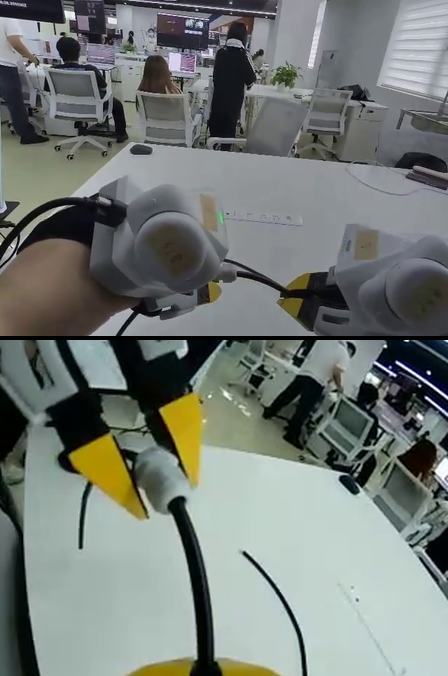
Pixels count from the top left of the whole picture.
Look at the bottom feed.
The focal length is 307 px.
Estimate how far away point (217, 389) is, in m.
3.909
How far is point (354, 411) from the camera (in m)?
2.442
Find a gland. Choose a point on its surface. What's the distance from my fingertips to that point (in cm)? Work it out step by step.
Where the fingertips would meet: at (218, 665), depth: about 12.5 cm
Gland: at (160, 479), depth: about 13.4 cm
Forward = object depth - fingertip depth = 13.4 - 12.5 = 0.9 cm
Right of the fingertips: about -2.6 cm
Down from the fingertips: about -8.2 cm
Straight-line distance = sqrt(forward^2 + right^2 + down^2) = sqrt(0.9^2 + (-2.6)^2 + (-8.2)^2) = 8.6 cm
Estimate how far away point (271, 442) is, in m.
3.267
